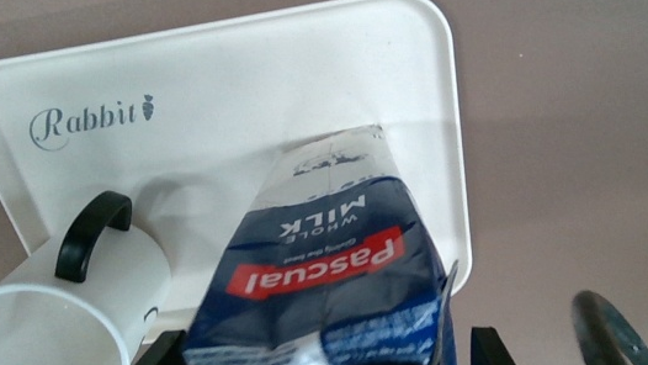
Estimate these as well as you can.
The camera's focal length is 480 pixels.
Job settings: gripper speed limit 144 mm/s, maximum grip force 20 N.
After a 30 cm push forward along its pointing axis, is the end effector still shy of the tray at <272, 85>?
no
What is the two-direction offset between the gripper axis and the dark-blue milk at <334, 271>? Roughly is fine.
0 cm to the right, then 3 cm up
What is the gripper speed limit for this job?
144 mm/s
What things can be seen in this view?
A white tray, a blue and white milk package, a white mug with a black handle, and a dark curved object at the edge are in view.
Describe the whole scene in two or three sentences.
A white tray with the word Rabbit printed on it sits on a brownish surface. A blue and white Pascual whole milk package appears upside down in front of it, and a white mug with a black handle is at the lower left. Part of a dark curved object shows at the lower right edge.
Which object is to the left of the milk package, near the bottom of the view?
A white mug with a black handle
